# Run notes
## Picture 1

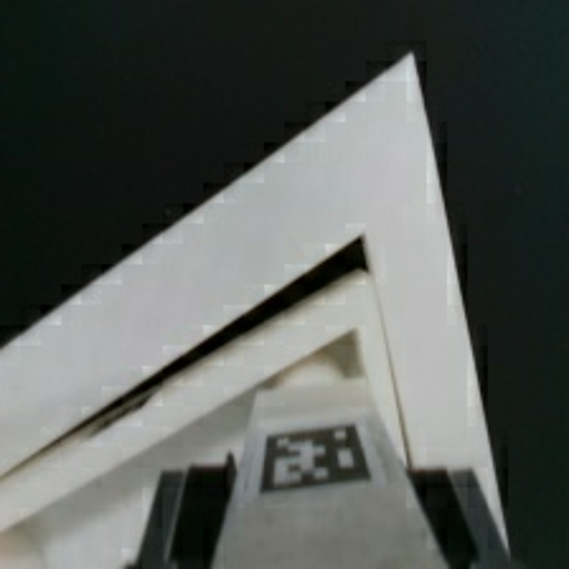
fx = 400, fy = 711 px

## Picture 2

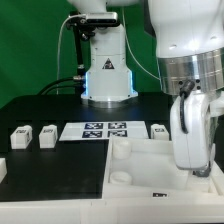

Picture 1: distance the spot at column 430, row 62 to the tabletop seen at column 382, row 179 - 3.9 centimetres.
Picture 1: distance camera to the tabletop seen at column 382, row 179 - 10.5 centimetres.
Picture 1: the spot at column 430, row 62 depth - 12.8 centimetres.
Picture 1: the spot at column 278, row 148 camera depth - 13.4 centimetres.
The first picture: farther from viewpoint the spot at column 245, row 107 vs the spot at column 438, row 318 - The spot at column 245, row 107.
